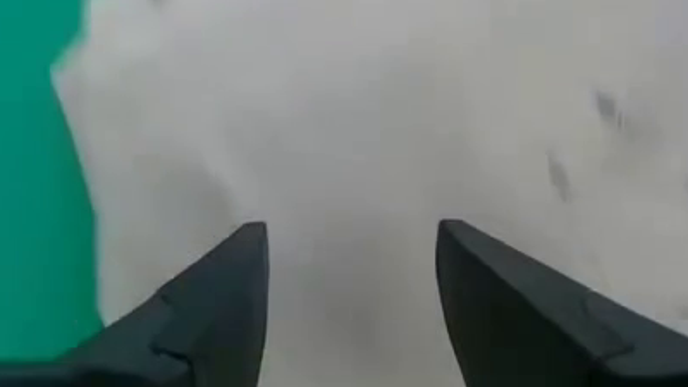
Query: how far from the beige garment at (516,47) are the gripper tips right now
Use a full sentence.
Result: Measured from the fingertips, the beige garment at (516,47) is 8.0 cm away.
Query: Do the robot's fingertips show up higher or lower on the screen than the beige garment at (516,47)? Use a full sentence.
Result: In the picture, the robot's fingertips appear lower than the beige garment at (516,47).
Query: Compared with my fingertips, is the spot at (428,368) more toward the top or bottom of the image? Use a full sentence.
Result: The spot at (428,368) is nearer the bottom of the image than the fingertips.
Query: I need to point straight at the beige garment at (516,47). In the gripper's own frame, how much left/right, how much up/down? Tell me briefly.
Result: The gripper should go 4.8 cm right and 3.2 cm up.
